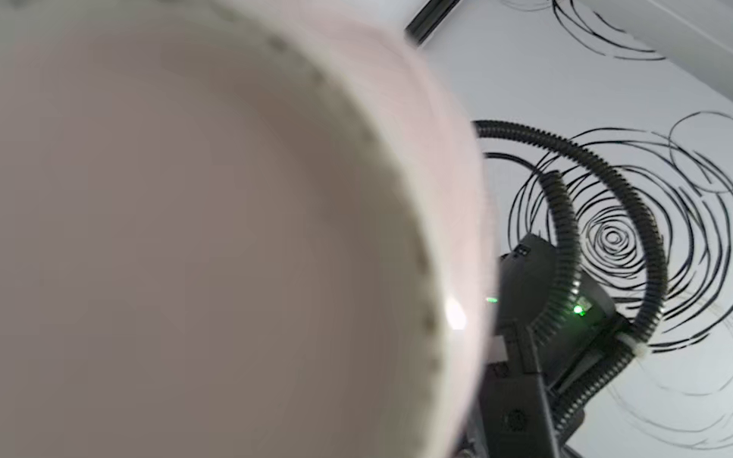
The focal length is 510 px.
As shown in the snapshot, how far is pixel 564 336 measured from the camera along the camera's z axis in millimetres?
251

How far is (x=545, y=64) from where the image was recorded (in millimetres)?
834

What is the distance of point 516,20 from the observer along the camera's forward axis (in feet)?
2.81

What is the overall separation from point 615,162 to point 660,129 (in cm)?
8.2

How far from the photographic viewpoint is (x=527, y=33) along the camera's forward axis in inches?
33.42

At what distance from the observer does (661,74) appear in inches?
31.14

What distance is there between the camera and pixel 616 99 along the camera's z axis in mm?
799

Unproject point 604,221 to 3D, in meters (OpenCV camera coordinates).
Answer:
(0.353, -0.013, 0.770)

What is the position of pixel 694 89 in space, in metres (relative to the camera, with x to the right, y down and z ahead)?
(0.498, -0.200, 0.778)

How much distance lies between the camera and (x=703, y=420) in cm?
70.4

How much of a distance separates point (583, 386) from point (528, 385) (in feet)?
0.30

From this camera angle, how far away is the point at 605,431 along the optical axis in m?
0.73

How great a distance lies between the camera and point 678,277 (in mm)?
739

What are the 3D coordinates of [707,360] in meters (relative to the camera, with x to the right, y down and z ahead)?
(0.458, 0.162, 0.714)
